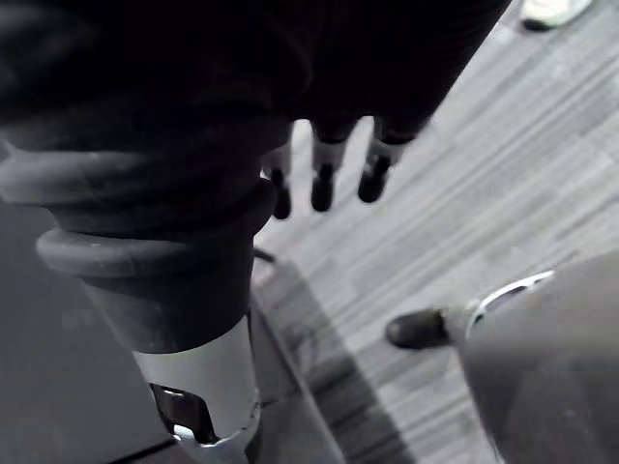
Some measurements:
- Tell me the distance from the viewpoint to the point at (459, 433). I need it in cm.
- approx. 48.8 cm
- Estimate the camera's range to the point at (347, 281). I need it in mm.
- approx. 620 mm
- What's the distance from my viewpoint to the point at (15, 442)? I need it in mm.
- approx. 167 mm
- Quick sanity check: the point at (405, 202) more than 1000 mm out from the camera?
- no
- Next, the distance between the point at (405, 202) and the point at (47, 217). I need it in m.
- approx. 0.560 m
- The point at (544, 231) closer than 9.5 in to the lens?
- no
